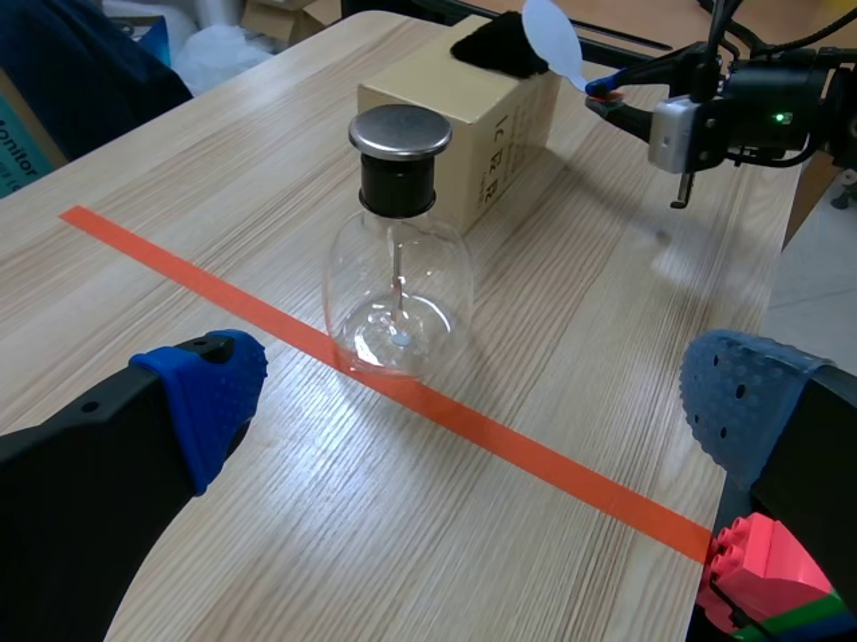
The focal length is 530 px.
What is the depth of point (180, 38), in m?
2.201
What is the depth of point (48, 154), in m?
0.519
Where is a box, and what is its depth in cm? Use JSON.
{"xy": [501, 114], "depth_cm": 38.6}
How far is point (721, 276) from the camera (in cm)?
41.3
